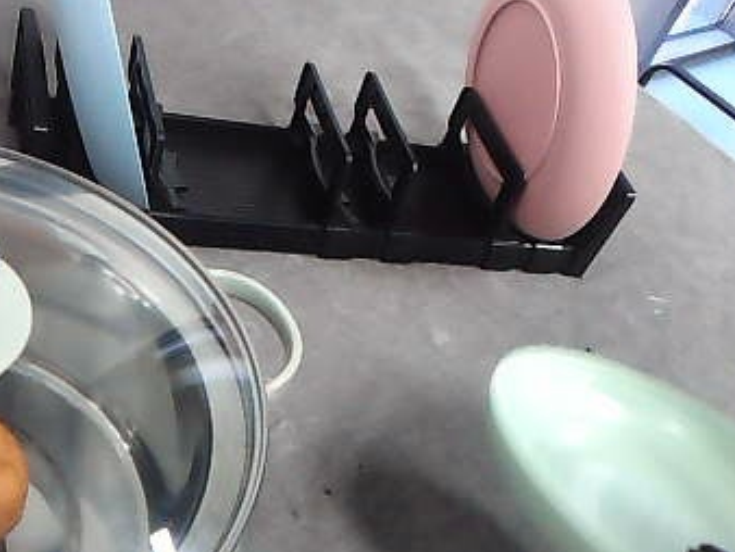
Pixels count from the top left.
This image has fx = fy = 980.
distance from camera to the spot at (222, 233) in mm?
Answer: 624
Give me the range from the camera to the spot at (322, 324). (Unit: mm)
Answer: 613
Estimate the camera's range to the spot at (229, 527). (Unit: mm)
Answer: 321
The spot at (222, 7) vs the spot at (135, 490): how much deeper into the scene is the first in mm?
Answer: 433
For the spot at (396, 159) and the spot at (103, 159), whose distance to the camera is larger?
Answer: spot at (396, 159)
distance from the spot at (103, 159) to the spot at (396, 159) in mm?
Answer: 215
